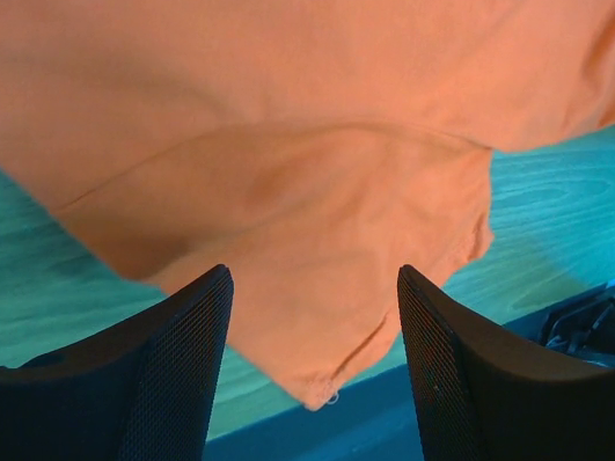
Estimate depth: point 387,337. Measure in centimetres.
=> 26.9 centimetres.
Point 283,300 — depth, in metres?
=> 0.214 metres.
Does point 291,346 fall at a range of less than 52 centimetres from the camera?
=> Yes.
